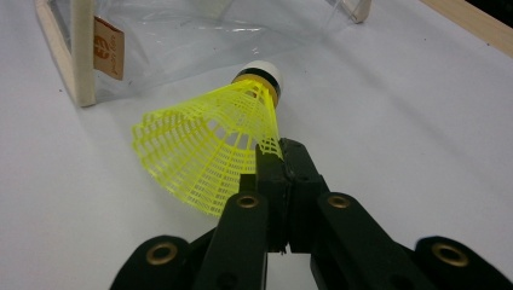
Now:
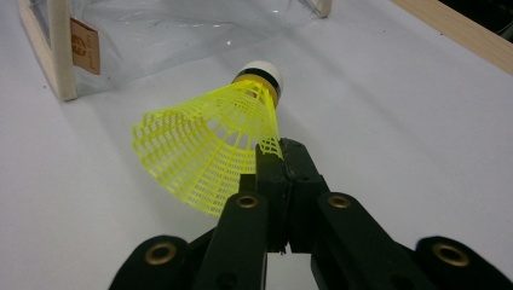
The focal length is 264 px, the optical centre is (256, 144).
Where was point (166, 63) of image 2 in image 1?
[192, 68]
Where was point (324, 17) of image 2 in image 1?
[360, 22]
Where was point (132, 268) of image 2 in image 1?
on the gripper
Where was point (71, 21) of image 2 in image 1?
[96, 20]
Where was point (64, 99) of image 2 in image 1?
[82, 105]
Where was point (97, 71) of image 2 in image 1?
[119, 77]
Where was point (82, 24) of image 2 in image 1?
[107, 24]
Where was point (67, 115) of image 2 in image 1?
[84, 123]
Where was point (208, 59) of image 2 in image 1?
[238, 66]
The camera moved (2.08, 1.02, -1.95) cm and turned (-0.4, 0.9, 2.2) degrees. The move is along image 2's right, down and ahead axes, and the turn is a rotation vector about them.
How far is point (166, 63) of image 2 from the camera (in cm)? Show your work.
In image 1: (192, 68)
Lens distortion: small
With the camera's turn undone = (192, 68) rotated by (0.4, -0.9, -2.2) degrees = (185, 68)
Disparity in x = 185 - 166 = 19 px
Pixels from centre = 185 - 256 = -71 px
Depth = (focal length × move right - pixels from centre × move ahead) / disparity = (264 × 2.08 - (-71) × (-1.95)) / 19 = (549.12 - 138.45) / 19 = 410.67 / 19 = 21.6 cm
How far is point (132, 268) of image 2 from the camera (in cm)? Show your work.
In image 1: it moves with the camera, so can't triangulate
Estimated depth ≈ 5.2 cm
